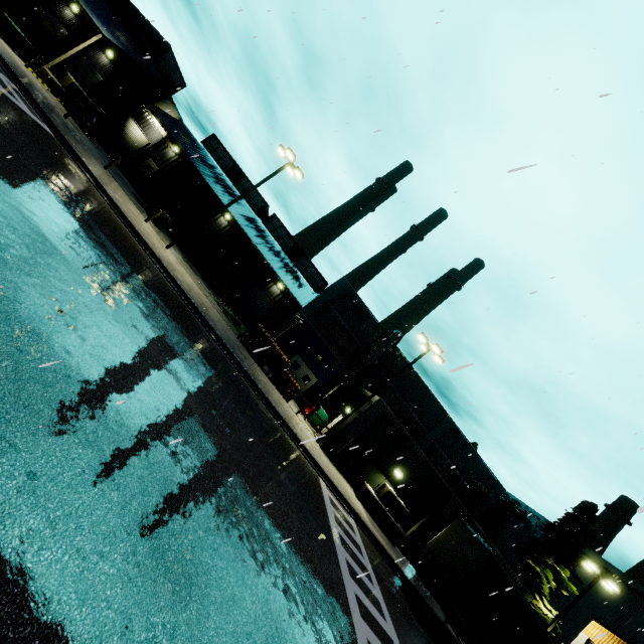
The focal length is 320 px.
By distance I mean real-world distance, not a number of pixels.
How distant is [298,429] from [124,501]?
14341 mm

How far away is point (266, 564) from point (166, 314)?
8.40 m

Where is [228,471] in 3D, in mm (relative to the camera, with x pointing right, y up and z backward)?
(-2079, -3337, -7191)

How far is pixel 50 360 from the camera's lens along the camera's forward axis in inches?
179

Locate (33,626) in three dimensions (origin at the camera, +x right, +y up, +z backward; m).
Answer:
(-2.18, -2.30, -2.43)

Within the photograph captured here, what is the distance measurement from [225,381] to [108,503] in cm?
849

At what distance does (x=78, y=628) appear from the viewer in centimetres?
268

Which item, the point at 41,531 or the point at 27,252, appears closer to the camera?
the point at 41,531

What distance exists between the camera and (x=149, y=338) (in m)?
8.38

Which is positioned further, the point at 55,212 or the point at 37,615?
the point at 55,212

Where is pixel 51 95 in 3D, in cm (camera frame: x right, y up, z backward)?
(-1921, 1613, -2289)

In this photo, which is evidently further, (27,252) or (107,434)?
(27,252)

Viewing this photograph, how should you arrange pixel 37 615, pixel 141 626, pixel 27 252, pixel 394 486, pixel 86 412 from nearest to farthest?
pixel 37 615 → pixel 141 626 → pixel 86 412 → pixel 27 252 → pixel 394 486

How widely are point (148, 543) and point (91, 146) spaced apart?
92.1ft

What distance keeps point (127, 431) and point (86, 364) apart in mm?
1303

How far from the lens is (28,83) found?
16.8m

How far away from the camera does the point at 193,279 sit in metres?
23.0

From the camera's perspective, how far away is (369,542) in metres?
15.5

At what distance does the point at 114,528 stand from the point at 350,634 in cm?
638

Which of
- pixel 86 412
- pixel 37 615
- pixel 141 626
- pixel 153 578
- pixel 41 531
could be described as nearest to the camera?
pixel 37 615

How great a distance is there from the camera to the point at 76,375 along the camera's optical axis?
4832mm

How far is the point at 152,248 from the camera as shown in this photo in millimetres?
15867

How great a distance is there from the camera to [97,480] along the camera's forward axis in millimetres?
3859
